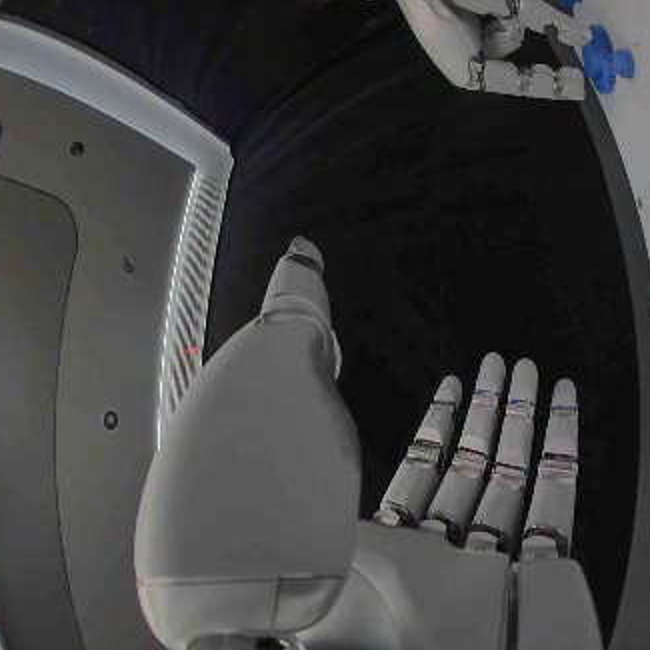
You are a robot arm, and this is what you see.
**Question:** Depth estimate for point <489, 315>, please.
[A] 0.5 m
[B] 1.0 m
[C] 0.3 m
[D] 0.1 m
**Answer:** A

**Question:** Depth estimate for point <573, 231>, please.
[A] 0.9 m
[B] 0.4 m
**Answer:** B

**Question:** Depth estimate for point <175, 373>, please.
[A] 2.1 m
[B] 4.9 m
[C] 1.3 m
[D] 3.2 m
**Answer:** C

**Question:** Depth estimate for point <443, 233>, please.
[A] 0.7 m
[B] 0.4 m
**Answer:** A

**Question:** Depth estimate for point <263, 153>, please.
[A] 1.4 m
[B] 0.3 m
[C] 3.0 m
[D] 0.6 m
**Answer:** A

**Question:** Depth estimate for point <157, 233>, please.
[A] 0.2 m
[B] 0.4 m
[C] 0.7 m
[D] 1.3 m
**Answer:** D

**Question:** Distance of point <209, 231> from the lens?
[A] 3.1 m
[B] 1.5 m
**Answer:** B

